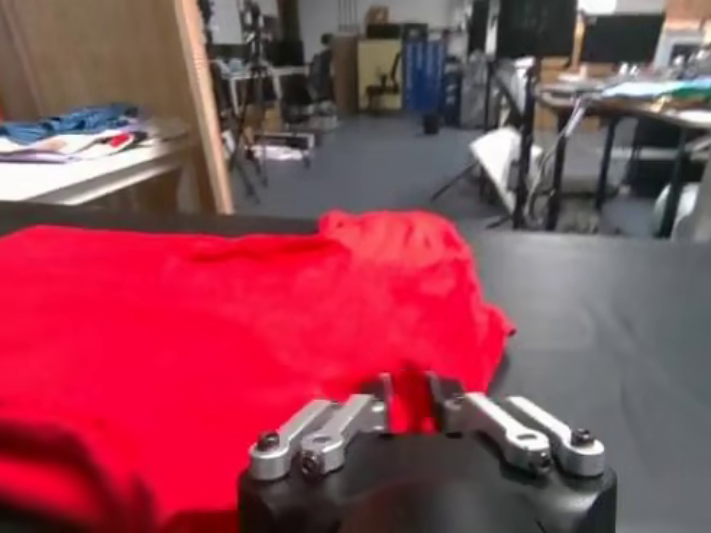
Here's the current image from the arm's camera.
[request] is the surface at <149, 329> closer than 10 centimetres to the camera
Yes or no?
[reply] No.
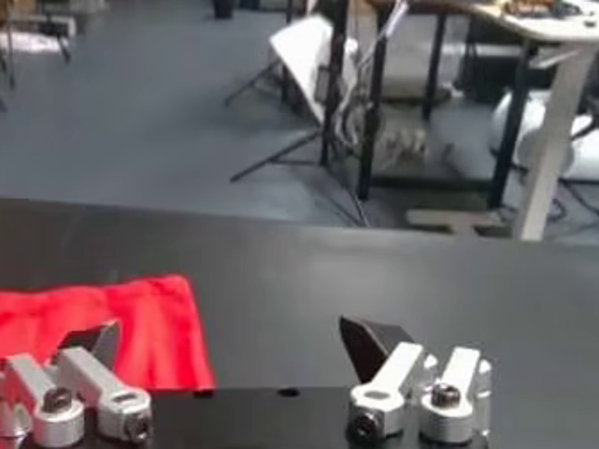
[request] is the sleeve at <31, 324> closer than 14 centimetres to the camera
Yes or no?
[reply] No.
